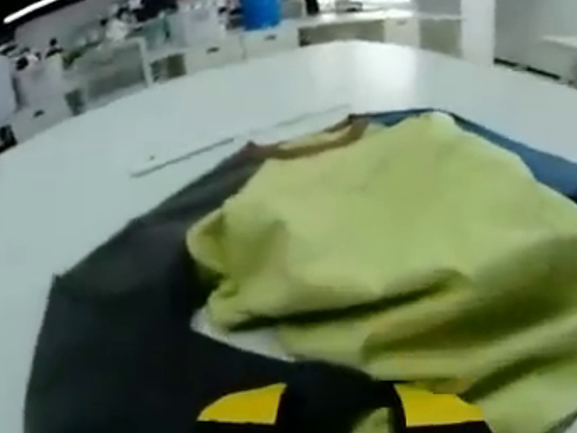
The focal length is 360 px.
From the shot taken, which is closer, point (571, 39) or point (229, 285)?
point (229, 285)

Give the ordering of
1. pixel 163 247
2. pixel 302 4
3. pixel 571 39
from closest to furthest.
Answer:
pixel 163 247 → pixel 571 39 → pixel 302 4

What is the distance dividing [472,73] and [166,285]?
25.18 inches

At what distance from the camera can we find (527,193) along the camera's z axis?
13.7cm

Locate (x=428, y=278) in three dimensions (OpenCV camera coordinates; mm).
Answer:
(50, 22, 121)

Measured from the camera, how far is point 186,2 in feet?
17.384

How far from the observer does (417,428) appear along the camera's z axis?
80mm

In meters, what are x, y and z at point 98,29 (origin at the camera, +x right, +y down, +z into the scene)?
(-3.233, -3.073, 4.762)

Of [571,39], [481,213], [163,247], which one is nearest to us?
[481,213]

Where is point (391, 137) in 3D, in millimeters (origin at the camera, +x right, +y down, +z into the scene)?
(62, -49, 211)

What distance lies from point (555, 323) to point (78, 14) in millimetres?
7140

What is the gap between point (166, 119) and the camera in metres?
0.541

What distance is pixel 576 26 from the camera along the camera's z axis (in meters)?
2.820

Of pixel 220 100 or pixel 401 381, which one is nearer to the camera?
pixel 401 381

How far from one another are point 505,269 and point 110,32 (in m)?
6.142

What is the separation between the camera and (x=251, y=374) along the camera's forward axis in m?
0.140

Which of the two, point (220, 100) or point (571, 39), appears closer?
point (220, 100)

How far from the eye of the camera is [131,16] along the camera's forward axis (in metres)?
5.210

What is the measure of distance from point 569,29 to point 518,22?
29.10 inches

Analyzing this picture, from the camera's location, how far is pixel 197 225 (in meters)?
0.206

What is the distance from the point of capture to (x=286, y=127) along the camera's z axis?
0.411 m

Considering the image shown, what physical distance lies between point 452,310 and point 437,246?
2.8cm

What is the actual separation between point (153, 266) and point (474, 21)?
14.629 feet
